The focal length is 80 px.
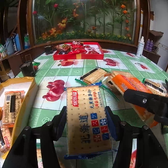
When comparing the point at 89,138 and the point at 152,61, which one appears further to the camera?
the point at 152,61

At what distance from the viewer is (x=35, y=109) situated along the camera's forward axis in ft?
0.54

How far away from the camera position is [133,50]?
110.7 cm

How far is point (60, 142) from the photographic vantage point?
0.11 metres

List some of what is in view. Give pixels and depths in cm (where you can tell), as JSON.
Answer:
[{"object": "spray bottle", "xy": [140, 49], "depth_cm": 44.3}, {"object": "orange cracker pack", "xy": [129, 85], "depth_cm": 10.3}, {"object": "black pot", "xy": [27, 69], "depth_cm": 24.5}, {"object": "yellow box", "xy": [26, 93]}, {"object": "blue-edged cracker pack", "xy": [88, 118], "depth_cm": 9.8}]

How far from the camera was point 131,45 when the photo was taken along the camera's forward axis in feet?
3.47

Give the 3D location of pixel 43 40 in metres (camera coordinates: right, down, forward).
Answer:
(-0.684, -0.736, 1.056)

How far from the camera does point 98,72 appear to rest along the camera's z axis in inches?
9.74

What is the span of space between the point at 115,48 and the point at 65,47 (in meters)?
0.99

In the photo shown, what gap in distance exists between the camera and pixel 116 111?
162mm

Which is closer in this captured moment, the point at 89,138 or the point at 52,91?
the point at 89,138

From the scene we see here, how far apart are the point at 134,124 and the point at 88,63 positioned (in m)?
0.30

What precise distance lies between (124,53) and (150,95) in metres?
0.54

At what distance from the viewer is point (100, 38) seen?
3.558 feet

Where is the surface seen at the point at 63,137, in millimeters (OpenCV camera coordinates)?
(-39, 98, 119)

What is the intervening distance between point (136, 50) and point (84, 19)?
40.45 inches

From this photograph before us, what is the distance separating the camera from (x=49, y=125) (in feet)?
0.23

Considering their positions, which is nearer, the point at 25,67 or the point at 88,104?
the point at 88,104
